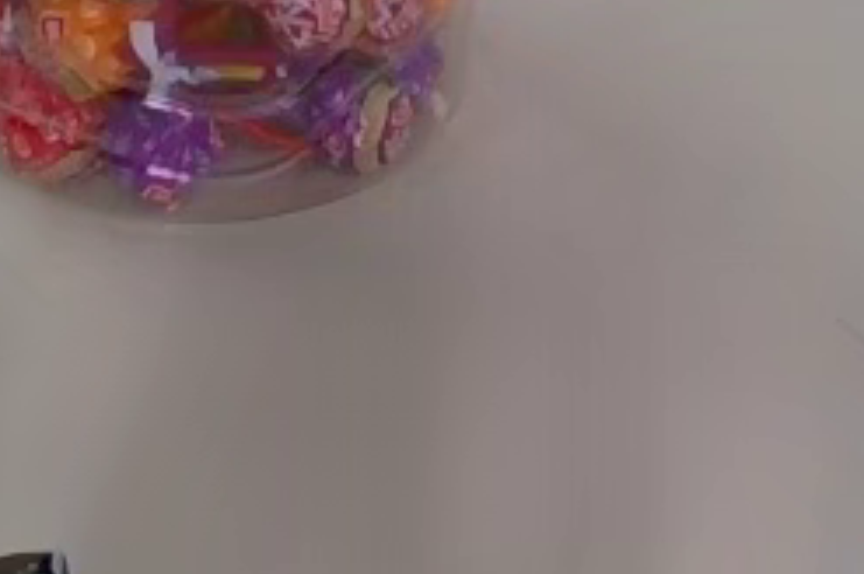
1. Give me the width of the small round foil-wrapped lollipop seen at (162, 145), please. Answer in centimetres.
2.3 cm
